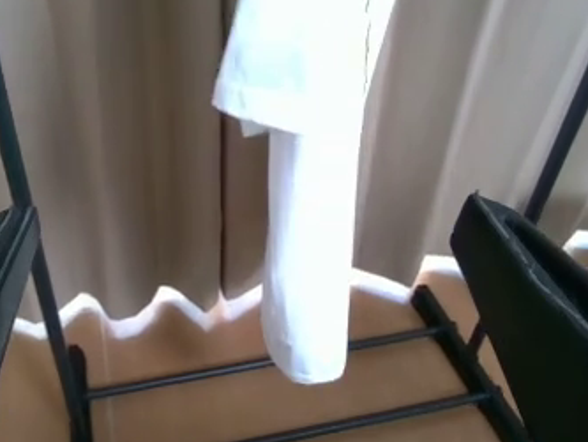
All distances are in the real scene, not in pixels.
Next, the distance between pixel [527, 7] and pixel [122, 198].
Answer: approx. 75.7 cm
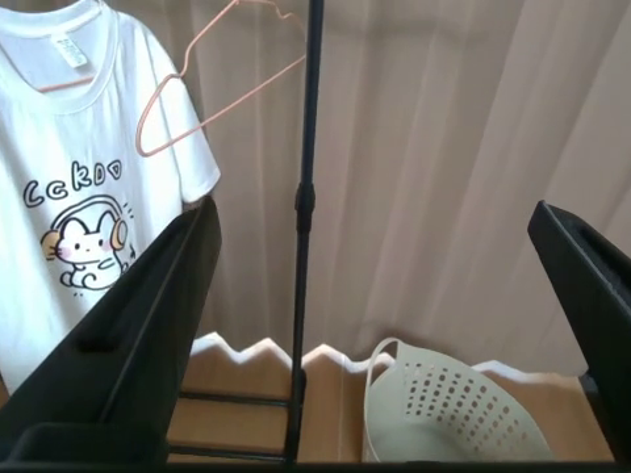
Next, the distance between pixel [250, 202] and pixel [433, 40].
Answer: approx. 55.1 cm
